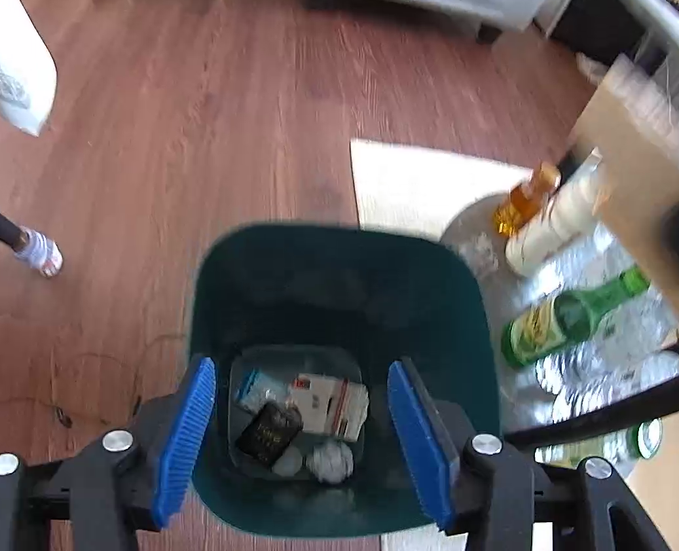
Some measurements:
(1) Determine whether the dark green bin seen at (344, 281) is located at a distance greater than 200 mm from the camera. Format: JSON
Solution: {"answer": true}
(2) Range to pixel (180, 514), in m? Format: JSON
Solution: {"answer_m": 0.42}
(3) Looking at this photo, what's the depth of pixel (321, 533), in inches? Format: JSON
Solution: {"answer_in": 9}
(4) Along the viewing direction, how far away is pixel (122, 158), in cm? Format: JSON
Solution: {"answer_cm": 61}
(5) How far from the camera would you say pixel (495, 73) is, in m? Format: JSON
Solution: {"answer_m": 1.00}
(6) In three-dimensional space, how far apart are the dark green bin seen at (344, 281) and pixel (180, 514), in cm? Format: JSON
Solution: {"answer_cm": 36}
